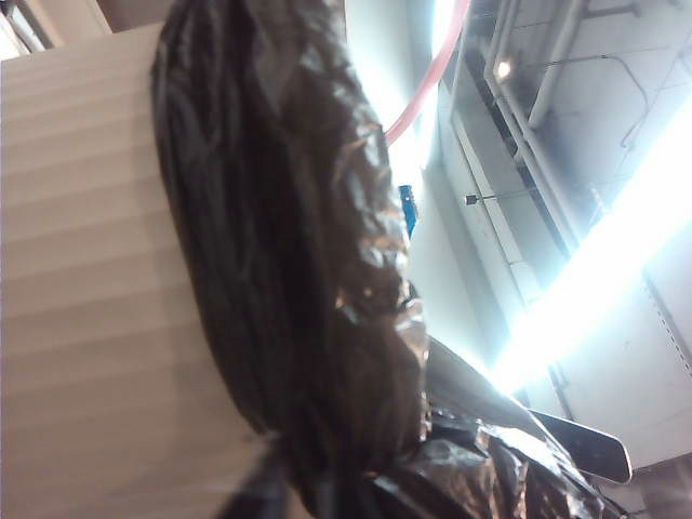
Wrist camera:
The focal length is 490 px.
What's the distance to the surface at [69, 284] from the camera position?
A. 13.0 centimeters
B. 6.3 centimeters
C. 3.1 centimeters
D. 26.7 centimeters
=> A
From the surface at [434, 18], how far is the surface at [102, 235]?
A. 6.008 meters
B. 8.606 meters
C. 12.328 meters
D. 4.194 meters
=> A
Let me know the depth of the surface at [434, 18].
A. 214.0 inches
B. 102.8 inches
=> A
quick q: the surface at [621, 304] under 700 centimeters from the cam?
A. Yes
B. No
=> A
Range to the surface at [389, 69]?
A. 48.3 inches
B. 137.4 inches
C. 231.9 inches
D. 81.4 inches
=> C
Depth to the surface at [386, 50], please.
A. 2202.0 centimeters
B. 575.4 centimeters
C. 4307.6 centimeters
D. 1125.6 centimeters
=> B
